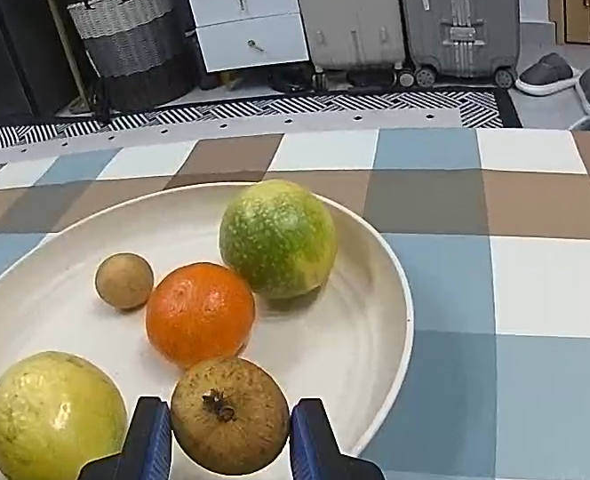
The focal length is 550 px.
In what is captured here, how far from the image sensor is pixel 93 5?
5.680 feet

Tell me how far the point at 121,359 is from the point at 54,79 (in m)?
2.15

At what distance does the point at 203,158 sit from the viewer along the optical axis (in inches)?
15.39

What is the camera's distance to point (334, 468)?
0.09 m

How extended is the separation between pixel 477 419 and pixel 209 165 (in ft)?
0.86

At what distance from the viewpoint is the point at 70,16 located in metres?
1.95

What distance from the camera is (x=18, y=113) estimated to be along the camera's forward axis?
2036 millimetres

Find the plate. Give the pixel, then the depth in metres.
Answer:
(370, 364), 0.203 metres

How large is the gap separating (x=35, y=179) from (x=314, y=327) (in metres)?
0.32

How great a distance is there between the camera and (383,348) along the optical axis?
0.664ft

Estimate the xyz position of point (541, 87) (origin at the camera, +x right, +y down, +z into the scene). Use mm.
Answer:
(778, -482, 1539)

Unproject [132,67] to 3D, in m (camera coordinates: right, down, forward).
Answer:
(-0.579, -0.645, 1.873)

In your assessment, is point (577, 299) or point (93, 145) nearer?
point (577, 299)

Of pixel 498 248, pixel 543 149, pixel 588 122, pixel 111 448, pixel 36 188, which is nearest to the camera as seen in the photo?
pixel 111 448

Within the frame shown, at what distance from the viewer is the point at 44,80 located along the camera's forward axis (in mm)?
1996

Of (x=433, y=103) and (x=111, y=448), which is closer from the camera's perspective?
(x=111, y=448)

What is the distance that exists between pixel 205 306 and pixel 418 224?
0.13m

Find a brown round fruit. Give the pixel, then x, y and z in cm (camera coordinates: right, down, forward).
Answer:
(228, 414), at (-1.5, 4.0, 11.9)

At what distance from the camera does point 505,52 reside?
5.145 ft
